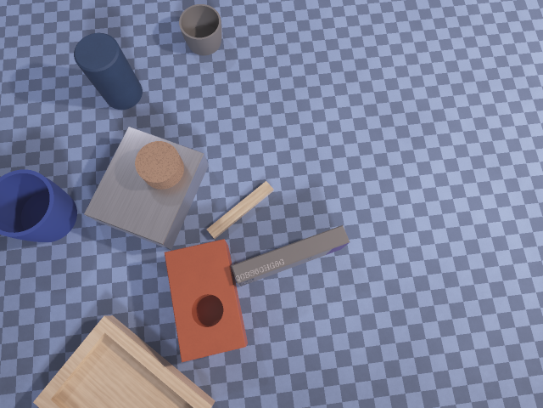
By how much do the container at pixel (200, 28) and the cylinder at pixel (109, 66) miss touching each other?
Approximately 2.0 inches.
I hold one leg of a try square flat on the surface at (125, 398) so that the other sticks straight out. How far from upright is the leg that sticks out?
Approximately 0°.
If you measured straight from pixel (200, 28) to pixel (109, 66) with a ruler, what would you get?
Approximately 4.2 inches.
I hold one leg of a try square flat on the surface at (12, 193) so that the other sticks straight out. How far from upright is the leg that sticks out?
Approximately 87°.
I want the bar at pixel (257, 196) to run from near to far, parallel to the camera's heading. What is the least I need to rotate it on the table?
Approximately 47°.
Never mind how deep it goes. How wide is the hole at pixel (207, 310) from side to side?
Approximately 0.8 inches.
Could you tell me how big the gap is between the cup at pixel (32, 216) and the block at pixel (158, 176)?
Approximately 0.6 inches.
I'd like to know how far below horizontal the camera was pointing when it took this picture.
Approximately 75°.
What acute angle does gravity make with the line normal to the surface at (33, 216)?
Approximately 0°.
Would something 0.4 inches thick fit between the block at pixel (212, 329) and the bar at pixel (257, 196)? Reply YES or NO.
NO.
